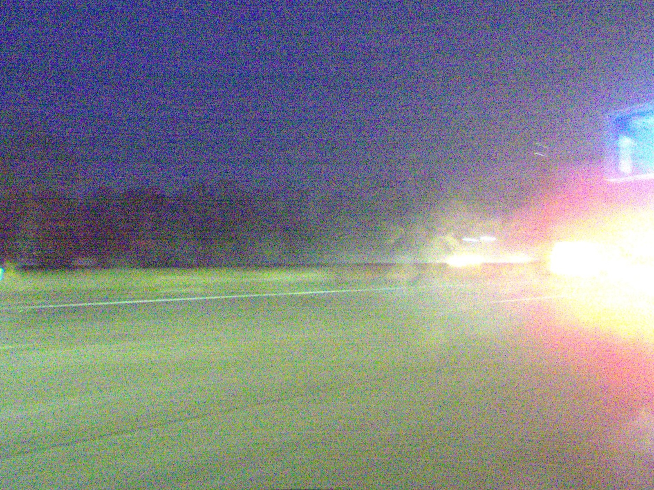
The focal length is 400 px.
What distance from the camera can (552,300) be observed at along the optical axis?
11.7 m

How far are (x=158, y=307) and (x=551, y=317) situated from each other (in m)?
8.59

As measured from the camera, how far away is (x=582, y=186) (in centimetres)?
2293

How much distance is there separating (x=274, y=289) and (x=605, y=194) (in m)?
19.8

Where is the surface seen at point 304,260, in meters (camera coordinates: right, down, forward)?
(-0.98, 0.67, 17.42)

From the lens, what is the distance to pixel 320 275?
1436 cm

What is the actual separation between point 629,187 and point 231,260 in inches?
810

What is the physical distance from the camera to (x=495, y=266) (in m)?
20.6

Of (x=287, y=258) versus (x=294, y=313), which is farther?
(x=287, y=258)

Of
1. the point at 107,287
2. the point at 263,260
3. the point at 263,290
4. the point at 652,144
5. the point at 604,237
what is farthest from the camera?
the point at 604,237

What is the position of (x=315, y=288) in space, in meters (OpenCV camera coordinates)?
(-0.40, 1.38, 13.23)

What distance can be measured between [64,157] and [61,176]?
2000 millimetres

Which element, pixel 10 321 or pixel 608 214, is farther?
pixel 608 214

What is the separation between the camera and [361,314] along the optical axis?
874cm

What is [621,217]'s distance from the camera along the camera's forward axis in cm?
2187

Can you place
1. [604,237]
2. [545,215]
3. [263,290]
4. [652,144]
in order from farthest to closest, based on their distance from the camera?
[545,215] > [604,237] > [652,144] > [263,290]

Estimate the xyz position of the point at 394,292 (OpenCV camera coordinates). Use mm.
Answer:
(2052, 1412, 12473)

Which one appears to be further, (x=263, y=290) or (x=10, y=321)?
(x=263, y=290)

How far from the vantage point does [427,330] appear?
730cm

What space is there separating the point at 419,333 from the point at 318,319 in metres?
1.95

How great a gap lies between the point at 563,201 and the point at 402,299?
17131 millimetres

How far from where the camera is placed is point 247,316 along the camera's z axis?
786 centimetres

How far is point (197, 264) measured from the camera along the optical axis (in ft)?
48.0
